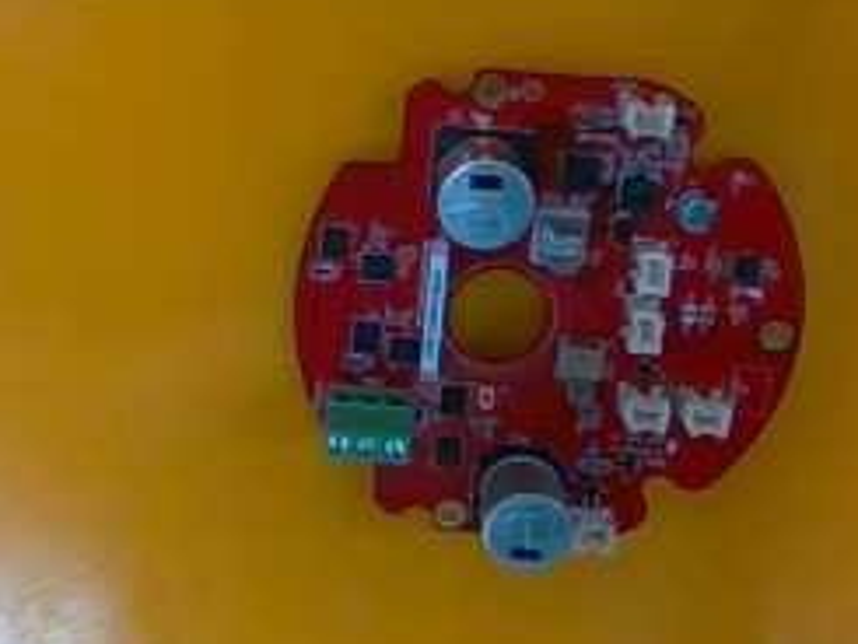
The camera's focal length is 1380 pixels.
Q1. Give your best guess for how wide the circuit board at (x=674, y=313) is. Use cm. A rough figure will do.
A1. 9 centimetres

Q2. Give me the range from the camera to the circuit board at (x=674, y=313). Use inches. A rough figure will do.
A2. 10 inches

